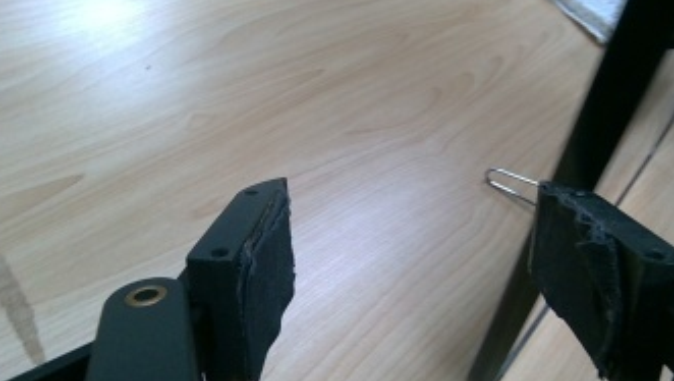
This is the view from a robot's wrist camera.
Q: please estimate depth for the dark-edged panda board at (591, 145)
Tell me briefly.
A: Around 11.2 centimetres.
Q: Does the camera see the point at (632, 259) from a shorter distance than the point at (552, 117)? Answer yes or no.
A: yes
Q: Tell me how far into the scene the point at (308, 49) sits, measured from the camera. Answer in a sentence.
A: The camera is 34.7 centimetres from the point at (308, 49).
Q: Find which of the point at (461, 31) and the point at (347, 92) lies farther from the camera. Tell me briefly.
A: Probably the point at (461, 31).
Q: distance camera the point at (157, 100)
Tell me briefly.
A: 29.0 centimetres from the camera.
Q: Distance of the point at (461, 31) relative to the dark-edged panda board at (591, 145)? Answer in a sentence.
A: The distance is about 32.8 centimetres.
